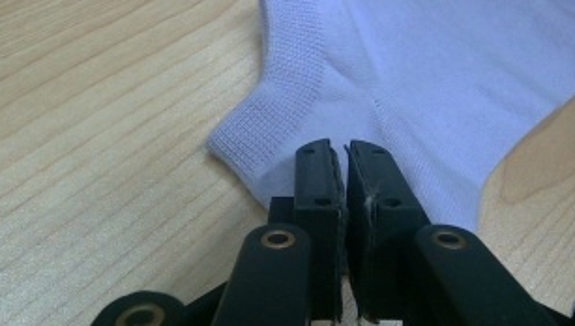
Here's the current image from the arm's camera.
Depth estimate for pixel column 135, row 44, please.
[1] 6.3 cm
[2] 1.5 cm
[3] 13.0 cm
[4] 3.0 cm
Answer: 3
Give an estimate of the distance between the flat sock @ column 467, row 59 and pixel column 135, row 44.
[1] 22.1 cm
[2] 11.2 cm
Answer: 2
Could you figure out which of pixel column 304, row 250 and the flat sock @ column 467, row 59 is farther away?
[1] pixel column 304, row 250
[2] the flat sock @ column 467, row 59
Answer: 2
